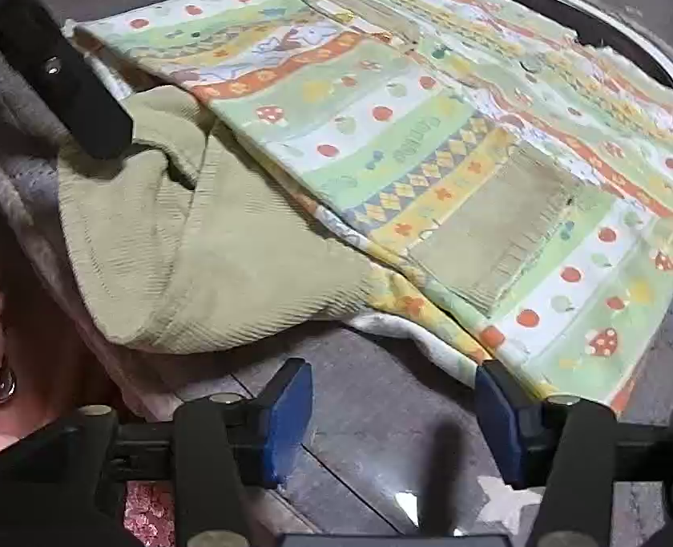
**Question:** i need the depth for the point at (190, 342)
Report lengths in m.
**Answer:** 0.165 meters

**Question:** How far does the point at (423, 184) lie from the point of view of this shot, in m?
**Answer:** 0.236 meters

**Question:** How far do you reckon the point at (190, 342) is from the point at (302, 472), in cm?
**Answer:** 4.9 centimeters

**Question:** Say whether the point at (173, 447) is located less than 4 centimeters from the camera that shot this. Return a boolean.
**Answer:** false

